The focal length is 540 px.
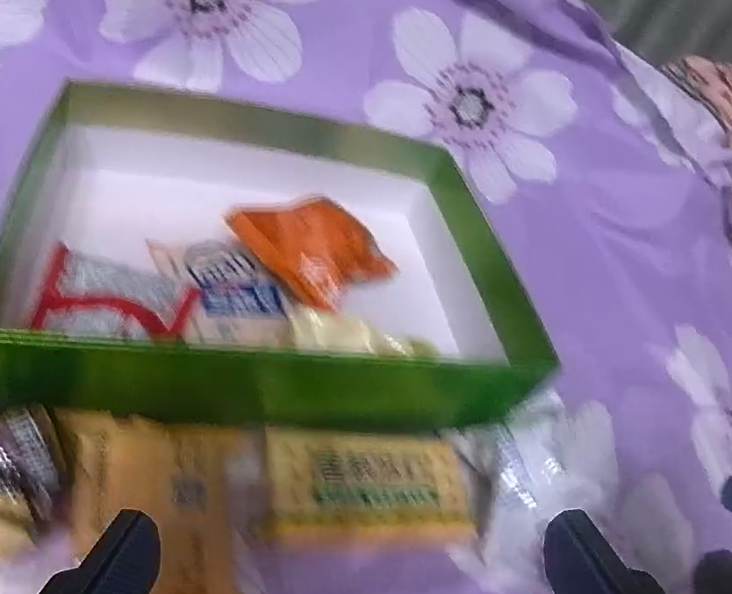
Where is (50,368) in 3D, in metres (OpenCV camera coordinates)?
(-0.116, 0.024, 0.174)

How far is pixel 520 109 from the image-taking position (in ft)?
1.864

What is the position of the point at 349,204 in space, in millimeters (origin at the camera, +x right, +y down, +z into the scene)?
(-12, -70, 405)

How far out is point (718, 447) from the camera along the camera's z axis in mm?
405

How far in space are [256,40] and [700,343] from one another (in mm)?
571

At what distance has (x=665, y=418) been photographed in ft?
1.289

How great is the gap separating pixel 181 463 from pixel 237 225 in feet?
0.466

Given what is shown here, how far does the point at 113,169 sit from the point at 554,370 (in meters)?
0.301

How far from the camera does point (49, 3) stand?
1.324ft

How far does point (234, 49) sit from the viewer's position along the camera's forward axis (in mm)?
485

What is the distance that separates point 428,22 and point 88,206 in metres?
0.392

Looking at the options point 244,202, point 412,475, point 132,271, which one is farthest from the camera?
point 244,202

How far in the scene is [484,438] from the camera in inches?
10.49

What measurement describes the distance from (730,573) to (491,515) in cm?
13.3

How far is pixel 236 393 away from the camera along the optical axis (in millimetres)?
215

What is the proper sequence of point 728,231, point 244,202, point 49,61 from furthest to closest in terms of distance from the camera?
1. point 728,231
2. point 49,61
3. point 244,202

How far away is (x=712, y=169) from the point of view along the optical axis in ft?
2.040

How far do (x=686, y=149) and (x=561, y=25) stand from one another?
0.757 feet

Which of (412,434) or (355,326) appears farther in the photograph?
(412,434)

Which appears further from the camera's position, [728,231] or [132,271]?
[728,231]

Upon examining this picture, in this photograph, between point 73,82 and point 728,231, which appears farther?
point 728,231

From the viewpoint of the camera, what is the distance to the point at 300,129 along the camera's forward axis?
13.70 inches

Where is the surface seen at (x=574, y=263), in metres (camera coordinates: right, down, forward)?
(0.198, -0.035, 0.489)
